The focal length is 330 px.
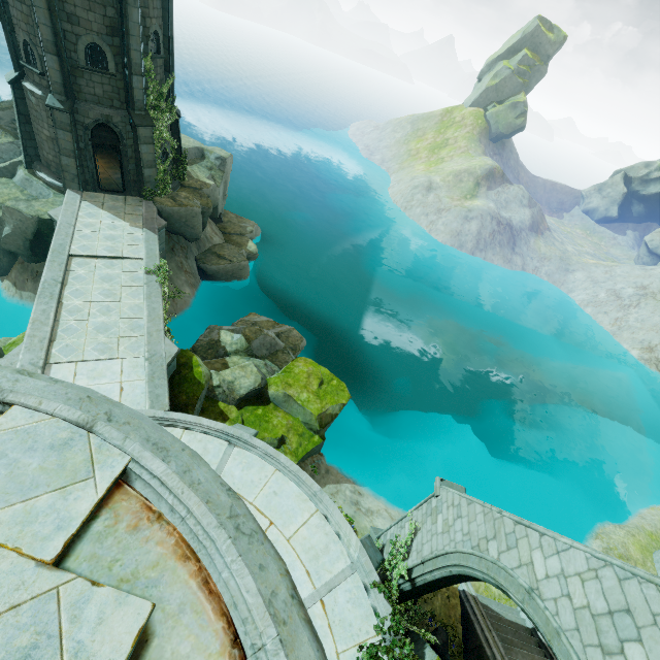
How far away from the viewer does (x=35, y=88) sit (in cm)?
1570

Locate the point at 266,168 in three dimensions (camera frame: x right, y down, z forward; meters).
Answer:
(-11.66, -29.68, 60.69)

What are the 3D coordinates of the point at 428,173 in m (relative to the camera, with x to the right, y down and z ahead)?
(14.69, -23.30, 49.22)

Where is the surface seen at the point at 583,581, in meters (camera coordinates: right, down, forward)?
(3.79, 3.76, 4.95)

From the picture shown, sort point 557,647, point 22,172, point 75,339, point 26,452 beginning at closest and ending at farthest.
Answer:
1. point 26,452
2. point 557,647
3. point 75,339
4. point 22,172

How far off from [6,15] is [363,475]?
2682 cm

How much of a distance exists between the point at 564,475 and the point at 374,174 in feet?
172

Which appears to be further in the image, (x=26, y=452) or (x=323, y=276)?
(x=323, y=276)

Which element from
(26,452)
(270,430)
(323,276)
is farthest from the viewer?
(323,276)

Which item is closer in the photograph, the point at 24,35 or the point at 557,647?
the point at 557,647

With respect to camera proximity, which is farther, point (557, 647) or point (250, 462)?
point (250, 462)

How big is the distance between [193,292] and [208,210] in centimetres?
553

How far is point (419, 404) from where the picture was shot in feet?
90.5

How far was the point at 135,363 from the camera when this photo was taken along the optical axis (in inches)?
465

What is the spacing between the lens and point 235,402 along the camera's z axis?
46.7ft

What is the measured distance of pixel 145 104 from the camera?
17125mm

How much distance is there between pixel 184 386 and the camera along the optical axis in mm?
12852

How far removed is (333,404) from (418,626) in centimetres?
848

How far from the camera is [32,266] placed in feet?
58.4

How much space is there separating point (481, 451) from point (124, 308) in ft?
68.4

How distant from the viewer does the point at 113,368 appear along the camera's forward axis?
37.4 feet

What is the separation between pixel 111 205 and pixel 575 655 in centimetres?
2318

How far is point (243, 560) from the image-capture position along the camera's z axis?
6.77 feet
